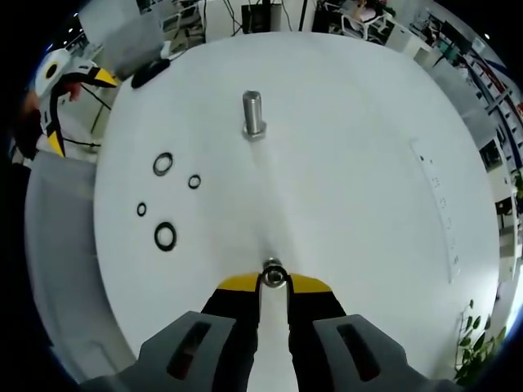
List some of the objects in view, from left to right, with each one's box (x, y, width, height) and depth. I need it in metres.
- silver metal bolt: [243, 91, 23, 50]; 0.193 m
- silver metal bolt: [262, 258, 24, 30]; 0.118 m

